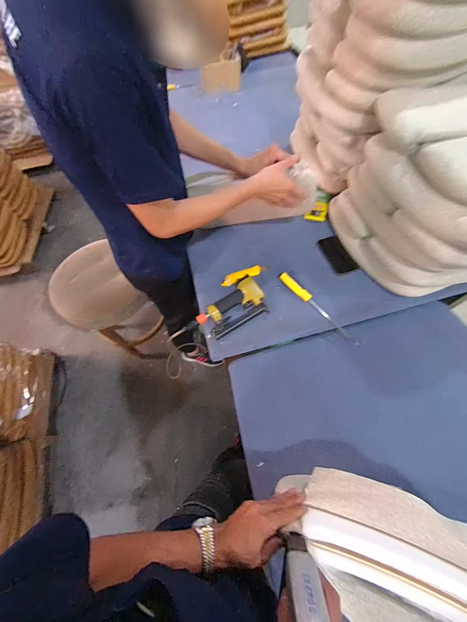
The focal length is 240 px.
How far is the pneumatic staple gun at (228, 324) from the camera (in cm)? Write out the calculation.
Edges: (199, 326), (261, 289)
True size across the view: about 21.7 cm
Size in the image = sqrt((261 - 199)^2 + (326 - 289)^2) = 72 px
Distance from the camera = focal length * true size / size in the image = 240 * 21.7 / 72 = 72.3 cm
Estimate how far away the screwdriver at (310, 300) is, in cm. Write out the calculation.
Edges: (279, 275), (357, 343)
True size across the view: about 31.4 cm
Size in the image = sqrt((357 - 279)^2 + (343 - 275)^2) = 103 px
Distance from the camera = focal length * true size / size in the image = 240 * 31.4 / 103 = 73.2 cm
